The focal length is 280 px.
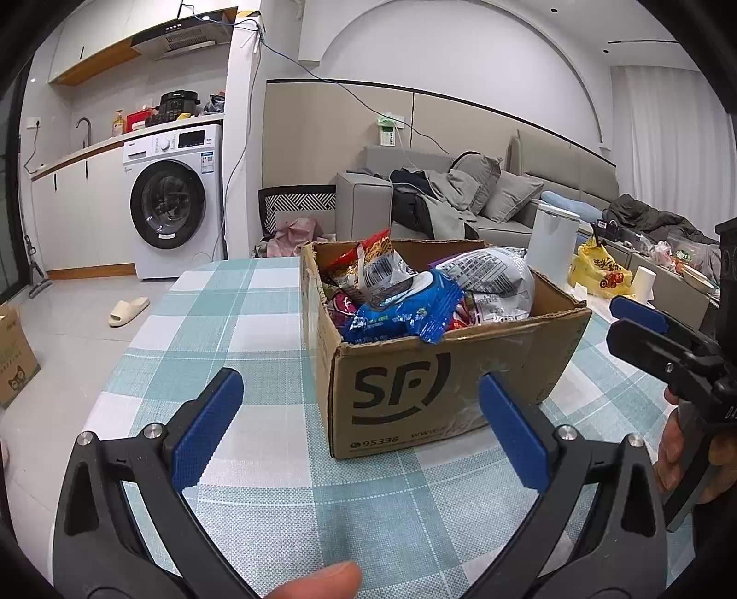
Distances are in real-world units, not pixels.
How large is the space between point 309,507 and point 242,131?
1835 mm

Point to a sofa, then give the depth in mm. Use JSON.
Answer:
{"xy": [506, 232], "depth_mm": 1741}

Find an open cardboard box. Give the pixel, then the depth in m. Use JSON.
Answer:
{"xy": [441, 387], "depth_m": 0.180}

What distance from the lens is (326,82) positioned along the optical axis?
82.32 inches

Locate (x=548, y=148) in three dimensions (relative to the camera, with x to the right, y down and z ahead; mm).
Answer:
(2132, -1587, 2408)

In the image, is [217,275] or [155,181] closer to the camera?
[217,275]

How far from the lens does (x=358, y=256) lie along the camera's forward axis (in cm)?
29.2

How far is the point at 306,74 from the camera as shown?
2.048 meters

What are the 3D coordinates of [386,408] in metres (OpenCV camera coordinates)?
(0.017, 0.079, 0.176)

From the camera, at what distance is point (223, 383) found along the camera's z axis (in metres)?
0.093

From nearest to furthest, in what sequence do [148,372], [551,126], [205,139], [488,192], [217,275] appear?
[148,372], [217,275], [205,139], [488,192], [551,126]

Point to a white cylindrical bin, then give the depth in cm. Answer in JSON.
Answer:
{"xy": [552, 244], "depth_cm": 77.9}

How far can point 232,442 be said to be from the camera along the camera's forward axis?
20.4 centimetres

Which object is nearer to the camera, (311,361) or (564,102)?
(311,361)

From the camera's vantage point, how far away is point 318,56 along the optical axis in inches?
76.11

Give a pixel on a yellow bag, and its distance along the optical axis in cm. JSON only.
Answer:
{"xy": [598, 271], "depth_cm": 77.8}

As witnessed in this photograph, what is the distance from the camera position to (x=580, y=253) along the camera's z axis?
881 mm

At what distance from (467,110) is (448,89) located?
11.65 inches

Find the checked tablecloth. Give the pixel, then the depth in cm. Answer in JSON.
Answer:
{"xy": [258, 331], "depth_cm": 36.3}

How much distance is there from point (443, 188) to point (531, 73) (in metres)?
2.329

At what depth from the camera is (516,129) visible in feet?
8.082

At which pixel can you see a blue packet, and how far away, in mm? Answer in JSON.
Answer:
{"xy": [405, 313], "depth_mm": 177}

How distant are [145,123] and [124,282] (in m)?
1.202
